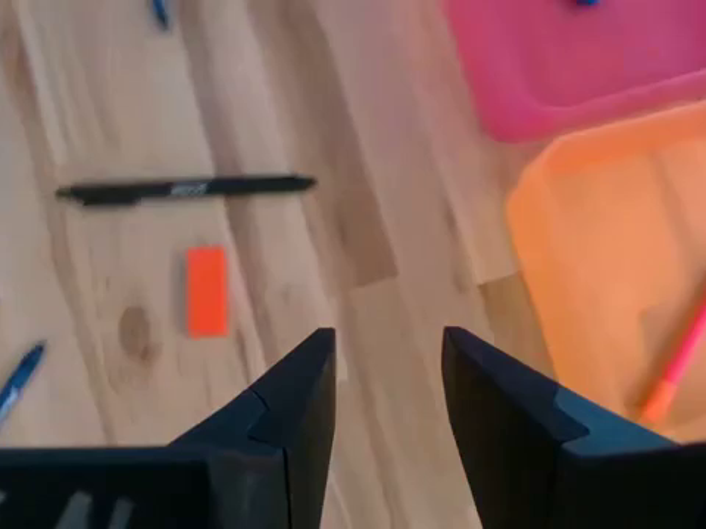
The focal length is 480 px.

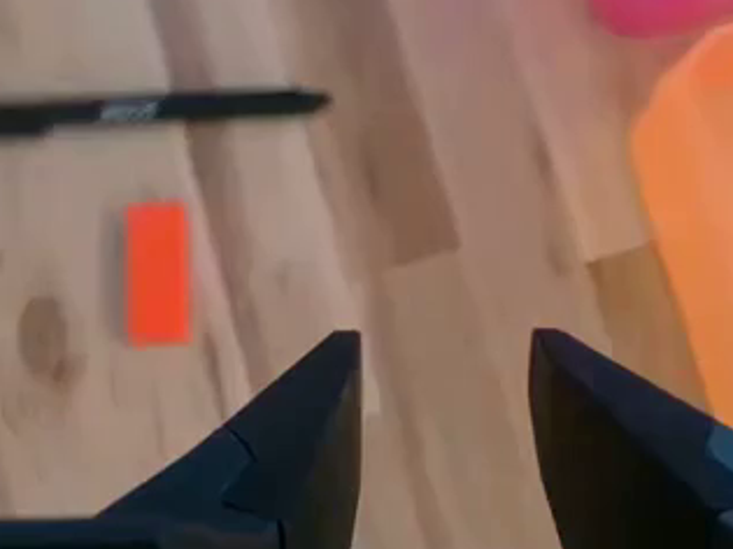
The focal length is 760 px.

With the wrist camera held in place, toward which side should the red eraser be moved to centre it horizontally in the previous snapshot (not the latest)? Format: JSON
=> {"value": "right"}
